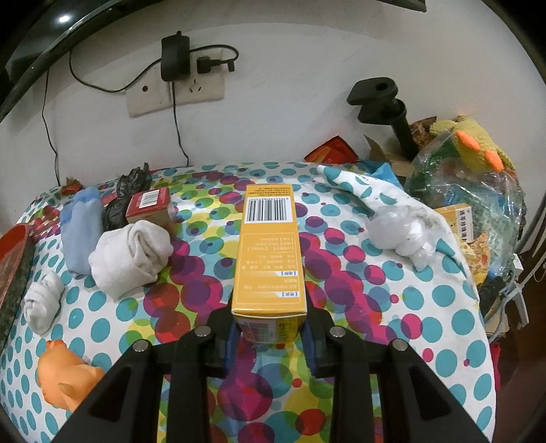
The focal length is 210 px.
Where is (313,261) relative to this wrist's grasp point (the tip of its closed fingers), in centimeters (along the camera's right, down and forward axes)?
(3.7, -0.9, 5.1)

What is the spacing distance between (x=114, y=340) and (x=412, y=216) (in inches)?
11.29

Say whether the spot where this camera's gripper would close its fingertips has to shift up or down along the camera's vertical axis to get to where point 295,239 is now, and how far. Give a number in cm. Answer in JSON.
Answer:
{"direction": "up", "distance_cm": 3.2}

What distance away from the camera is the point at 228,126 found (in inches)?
11.95

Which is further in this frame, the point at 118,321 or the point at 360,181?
the point at 360,181

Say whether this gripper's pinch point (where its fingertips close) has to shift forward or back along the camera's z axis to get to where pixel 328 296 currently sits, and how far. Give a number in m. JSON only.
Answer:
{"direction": "forward", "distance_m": 0.024}

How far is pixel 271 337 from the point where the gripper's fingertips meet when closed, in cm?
3.8

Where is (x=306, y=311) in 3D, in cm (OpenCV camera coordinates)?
(1.4, 3.1, 7.6)

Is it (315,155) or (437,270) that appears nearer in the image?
(437,270)

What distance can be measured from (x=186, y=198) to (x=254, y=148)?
147 mm

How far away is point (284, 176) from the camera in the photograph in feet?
1.000

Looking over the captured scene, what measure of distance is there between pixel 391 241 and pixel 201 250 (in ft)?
0.598

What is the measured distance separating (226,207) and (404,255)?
0.674ft

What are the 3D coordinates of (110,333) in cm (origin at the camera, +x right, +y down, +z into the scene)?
(-13.4, 8.6, 11.9)

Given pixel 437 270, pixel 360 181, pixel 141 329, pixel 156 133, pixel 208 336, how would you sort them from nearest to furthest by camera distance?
pixel 208 336 → pixel 141 329 → pixel 437 270 → pixel 360 181 → pixel 156 133

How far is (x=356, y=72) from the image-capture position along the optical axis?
0.244 metres

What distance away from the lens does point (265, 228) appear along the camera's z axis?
0.103m

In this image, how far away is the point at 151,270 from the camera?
0.150 m

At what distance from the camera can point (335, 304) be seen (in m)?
0.148

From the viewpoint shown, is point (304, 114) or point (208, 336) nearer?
point (208, 336)

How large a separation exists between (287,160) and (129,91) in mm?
312

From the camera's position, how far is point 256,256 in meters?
0.092

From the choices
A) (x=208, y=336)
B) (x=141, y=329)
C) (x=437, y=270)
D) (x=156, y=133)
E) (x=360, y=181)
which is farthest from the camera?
(x=156, y=133)

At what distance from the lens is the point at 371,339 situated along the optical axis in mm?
122

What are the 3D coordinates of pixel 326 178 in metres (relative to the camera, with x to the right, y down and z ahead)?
(0.077, -0.072, 0.273)

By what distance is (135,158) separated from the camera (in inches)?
12.41

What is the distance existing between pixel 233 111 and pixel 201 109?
0.172ft
